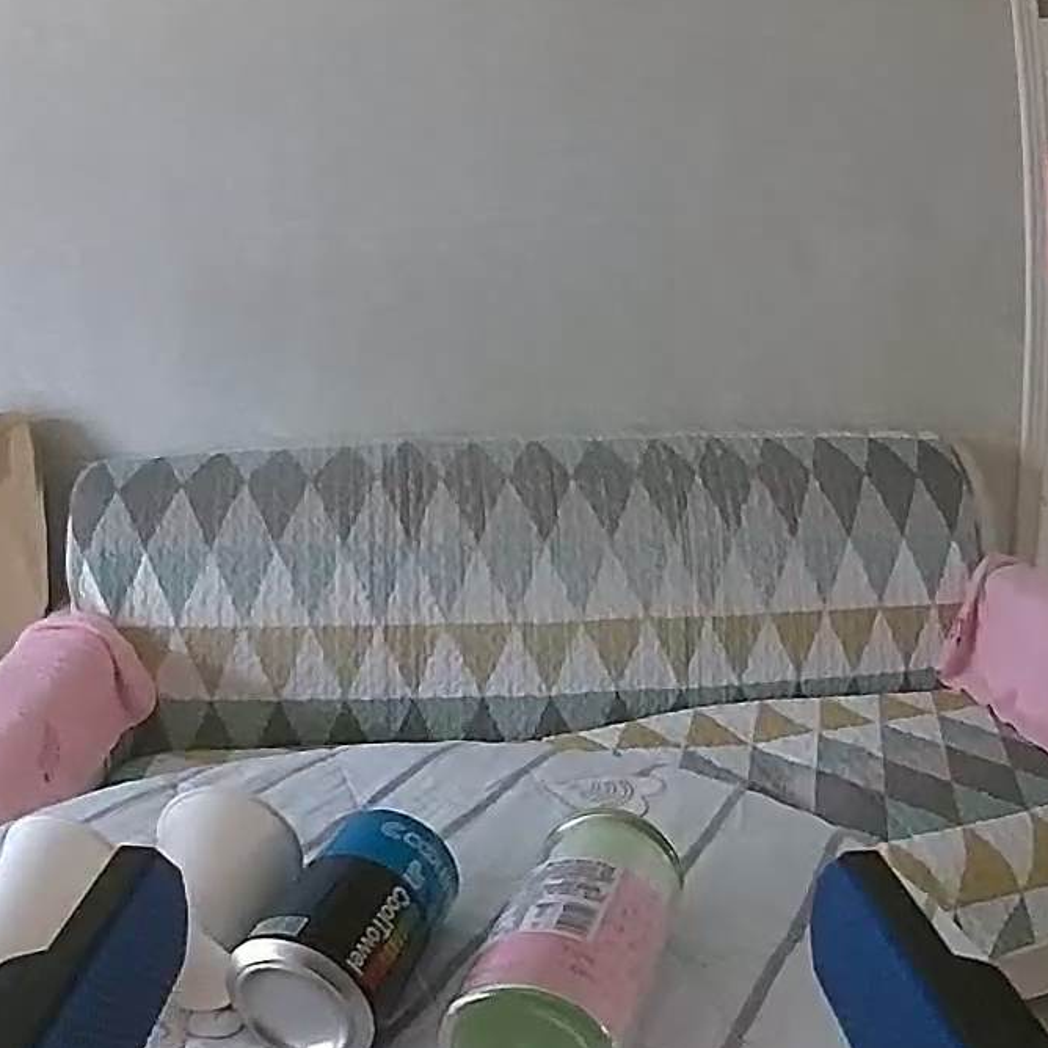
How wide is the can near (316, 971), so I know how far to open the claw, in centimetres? 5.7 centimetres
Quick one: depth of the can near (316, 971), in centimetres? 32.9 centimetres
